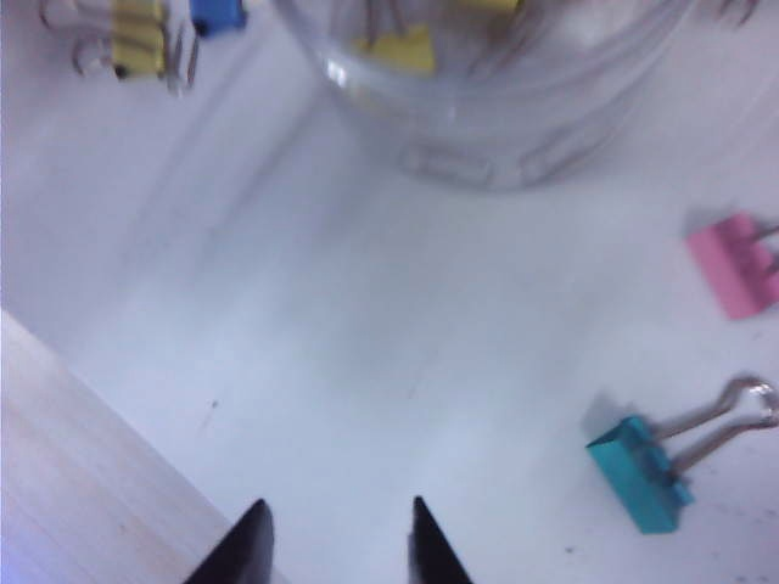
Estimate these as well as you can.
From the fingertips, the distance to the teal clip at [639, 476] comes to 0.08 metres.
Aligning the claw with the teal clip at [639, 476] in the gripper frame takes 0.07 metres right and 0.03 metres down.
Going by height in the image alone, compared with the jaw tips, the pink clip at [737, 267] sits higher.
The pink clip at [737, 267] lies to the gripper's right.
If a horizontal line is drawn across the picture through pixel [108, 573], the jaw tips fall above it.
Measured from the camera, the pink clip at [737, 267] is 0.14 metres away.
